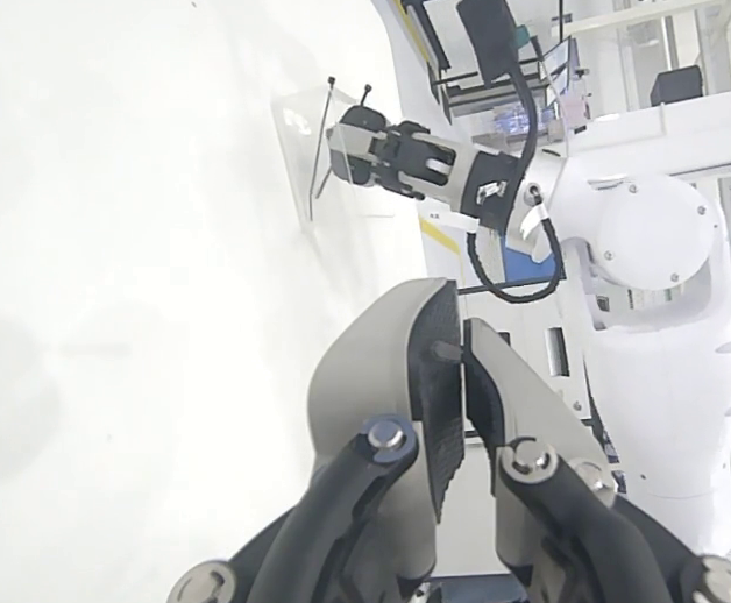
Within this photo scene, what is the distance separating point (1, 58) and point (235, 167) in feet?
0.435

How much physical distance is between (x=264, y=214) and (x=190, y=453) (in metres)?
0.157

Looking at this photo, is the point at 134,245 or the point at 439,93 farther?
the point at 439,93

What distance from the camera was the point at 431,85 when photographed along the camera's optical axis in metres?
3.512

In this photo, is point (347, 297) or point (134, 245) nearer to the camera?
point (134, 245)

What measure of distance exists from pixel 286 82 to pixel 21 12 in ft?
0.701

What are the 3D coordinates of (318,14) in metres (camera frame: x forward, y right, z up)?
(0.485, -0.038, 0.253)

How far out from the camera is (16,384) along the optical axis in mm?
188

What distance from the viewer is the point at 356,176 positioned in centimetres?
40.9

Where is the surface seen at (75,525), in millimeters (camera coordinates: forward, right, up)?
(196, -97, -76)

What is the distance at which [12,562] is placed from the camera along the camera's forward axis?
17.5cm

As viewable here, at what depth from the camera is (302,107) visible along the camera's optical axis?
1.401ft

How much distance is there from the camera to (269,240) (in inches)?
13.83

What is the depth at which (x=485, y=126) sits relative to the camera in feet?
14.155

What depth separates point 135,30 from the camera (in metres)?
0.269

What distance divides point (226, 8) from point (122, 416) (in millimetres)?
255

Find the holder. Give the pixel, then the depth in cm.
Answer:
(298, 134), 41.6 cm
